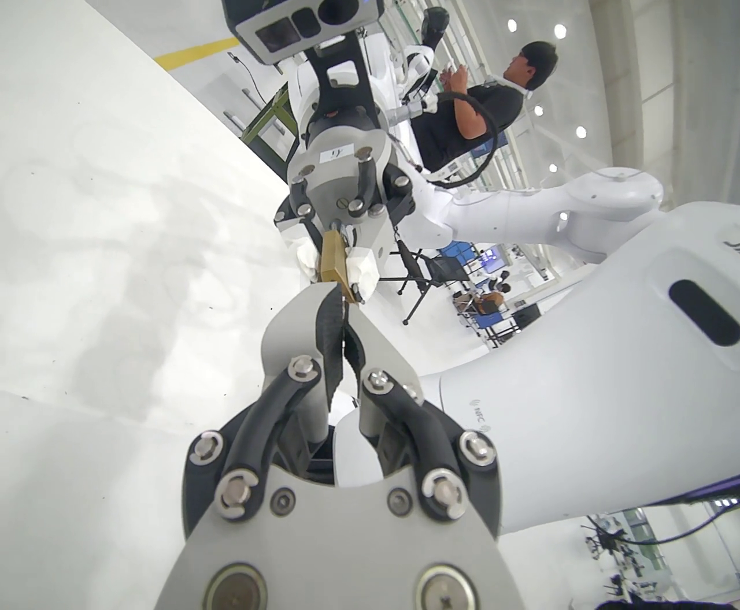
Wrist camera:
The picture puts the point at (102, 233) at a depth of 247 millimetres.
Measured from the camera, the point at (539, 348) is 318 millimetres away.
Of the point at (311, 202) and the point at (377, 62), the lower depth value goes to the point at (311, 202).
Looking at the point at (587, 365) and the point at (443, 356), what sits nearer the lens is the point at (587, 365).
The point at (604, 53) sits 3418 millimetres from the camera.
